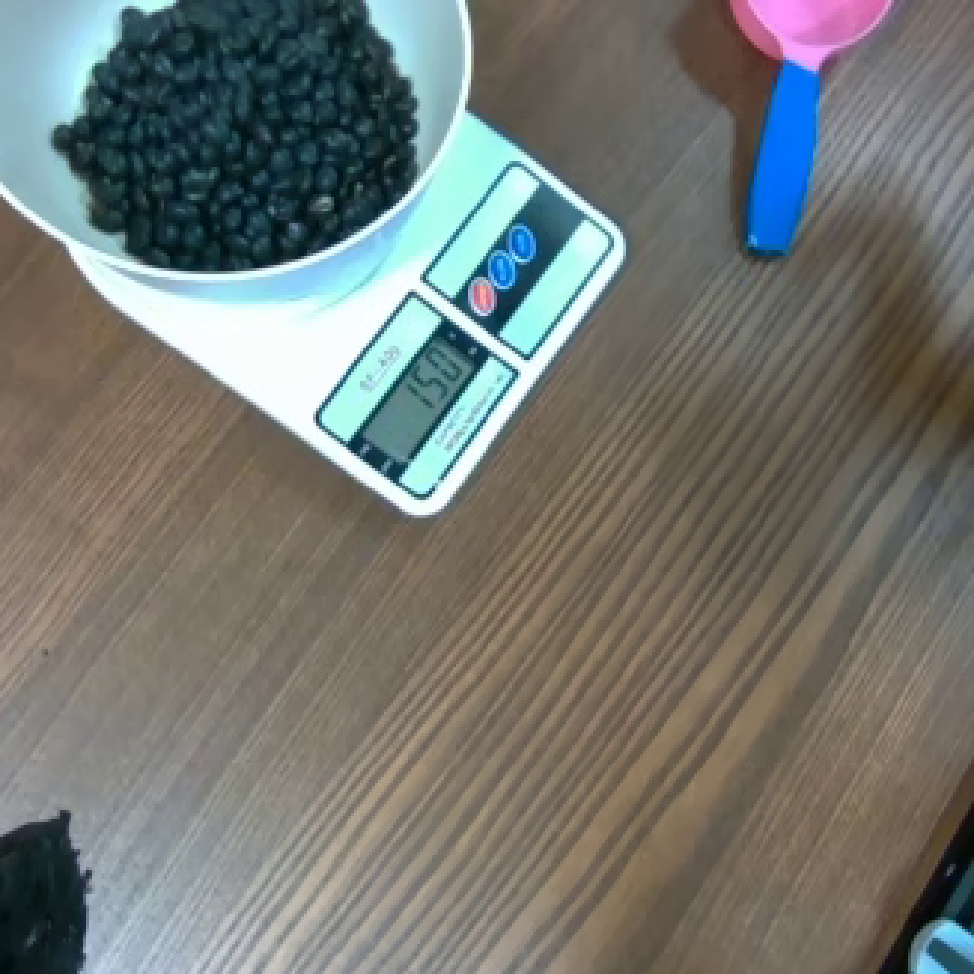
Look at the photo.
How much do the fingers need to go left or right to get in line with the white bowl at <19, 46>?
18.3 centimetres left to line up with the white bowl at <19, 46>.
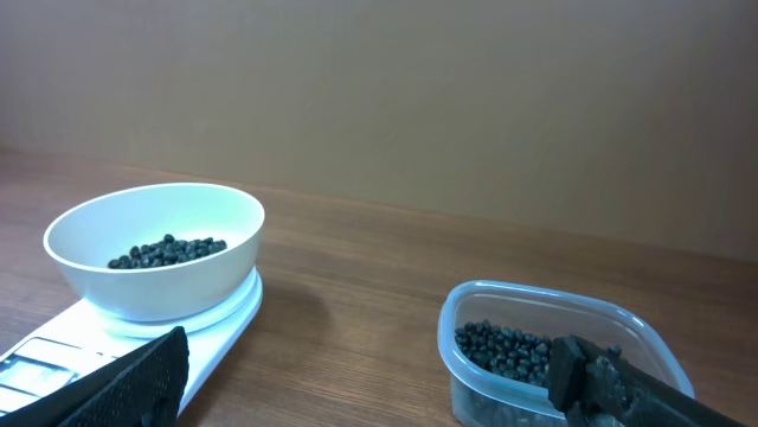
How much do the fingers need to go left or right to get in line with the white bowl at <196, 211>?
19.3 centimetres left to line up with the white bowl at <196, 211>.
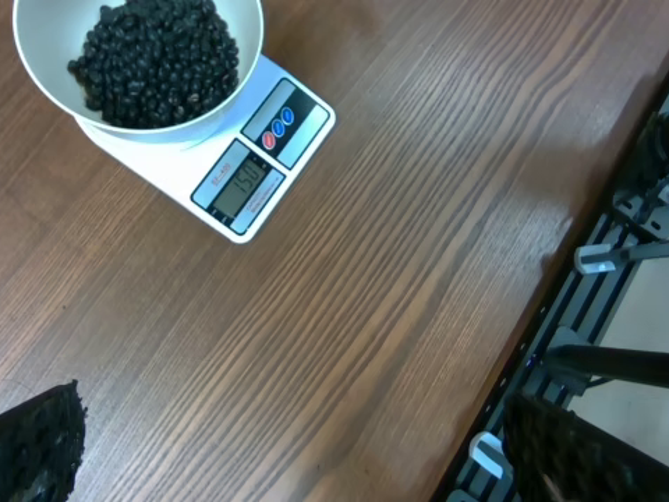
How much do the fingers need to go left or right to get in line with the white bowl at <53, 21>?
18.4 centimetres left to line up with the white bowl at <53, 21>.
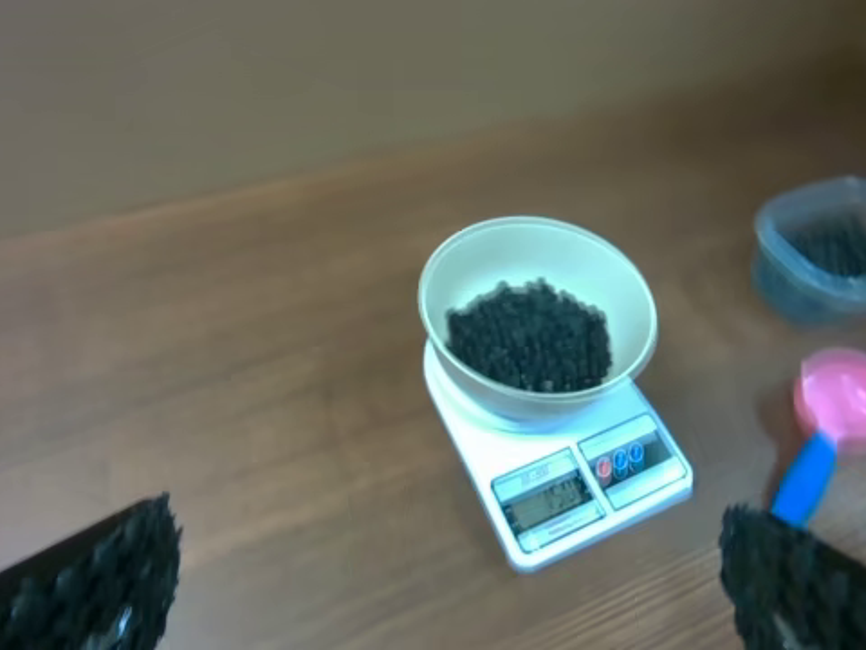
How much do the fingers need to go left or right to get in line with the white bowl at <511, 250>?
3.9 centimetres right to line up with the white bowl at <511, 250>.
